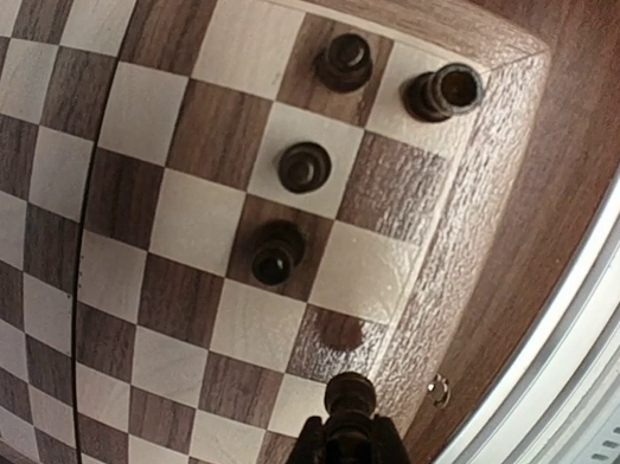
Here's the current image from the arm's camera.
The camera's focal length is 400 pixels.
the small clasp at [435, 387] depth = 15 cm
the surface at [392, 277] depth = 13 cm
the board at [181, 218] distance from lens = 13 cm
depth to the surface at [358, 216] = 13 cm
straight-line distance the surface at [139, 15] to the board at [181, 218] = 7 cm
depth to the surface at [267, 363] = 14 cm
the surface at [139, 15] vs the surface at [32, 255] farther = the surface at [32, 255]
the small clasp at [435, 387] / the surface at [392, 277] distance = 6 cm
